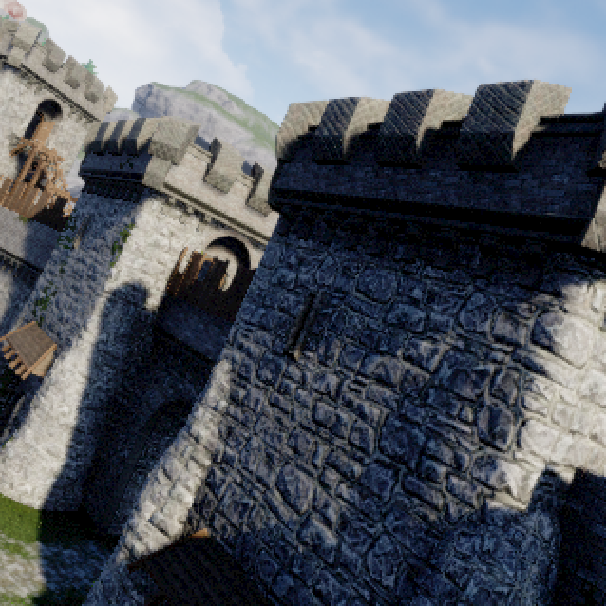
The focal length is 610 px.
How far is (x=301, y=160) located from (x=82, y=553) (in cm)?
1689

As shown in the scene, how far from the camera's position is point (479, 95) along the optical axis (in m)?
12.6

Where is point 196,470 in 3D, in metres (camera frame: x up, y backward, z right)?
(-4.36, -16.80, -2.88)

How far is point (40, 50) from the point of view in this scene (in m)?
43.7

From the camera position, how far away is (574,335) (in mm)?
10931

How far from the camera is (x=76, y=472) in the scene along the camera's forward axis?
86.9 ft

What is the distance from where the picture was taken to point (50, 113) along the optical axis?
48.7 m

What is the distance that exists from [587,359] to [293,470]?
267 inches

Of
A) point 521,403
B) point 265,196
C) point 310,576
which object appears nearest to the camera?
point 521,403

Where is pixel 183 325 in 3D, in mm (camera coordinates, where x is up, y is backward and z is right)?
(-834, -25791, -5102)

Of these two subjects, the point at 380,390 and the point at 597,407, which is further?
the point at 380,390

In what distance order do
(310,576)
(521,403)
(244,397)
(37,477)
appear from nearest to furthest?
1. (521,403)
2. (310,576)
3. (244,397)
4. (37,477)

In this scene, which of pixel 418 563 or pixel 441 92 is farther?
pixel 441 92

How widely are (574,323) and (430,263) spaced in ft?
11.2

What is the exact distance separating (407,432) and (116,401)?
18.4 metres

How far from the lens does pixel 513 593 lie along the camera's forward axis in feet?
34.1

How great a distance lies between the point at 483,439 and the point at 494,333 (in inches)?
76.8

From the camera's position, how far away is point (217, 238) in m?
29.5

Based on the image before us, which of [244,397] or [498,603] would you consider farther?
[244,397]

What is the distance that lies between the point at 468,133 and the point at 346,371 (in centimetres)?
588

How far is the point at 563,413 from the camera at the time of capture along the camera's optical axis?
11022 millimetres

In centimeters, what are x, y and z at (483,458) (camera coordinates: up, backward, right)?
(-264, -1123, 313)

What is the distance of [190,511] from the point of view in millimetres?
16658
